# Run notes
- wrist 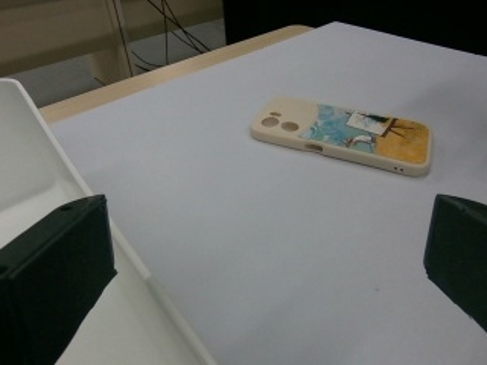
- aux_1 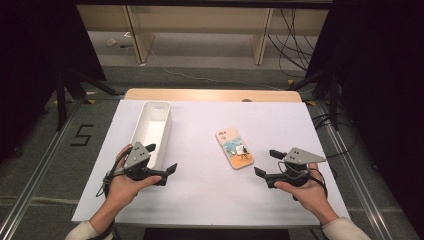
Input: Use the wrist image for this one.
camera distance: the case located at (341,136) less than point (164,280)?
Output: No
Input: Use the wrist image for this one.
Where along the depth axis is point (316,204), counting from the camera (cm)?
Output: Somewhere near 26.7 centimeters.
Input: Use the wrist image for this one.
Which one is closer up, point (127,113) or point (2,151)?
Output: Closer: point (2,151)
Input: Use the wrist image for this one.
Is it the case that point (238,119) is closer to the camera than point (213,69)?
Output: Yes
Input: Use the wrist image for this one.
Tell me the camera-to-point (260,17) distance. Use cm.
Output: 142.1 centimeters or so.
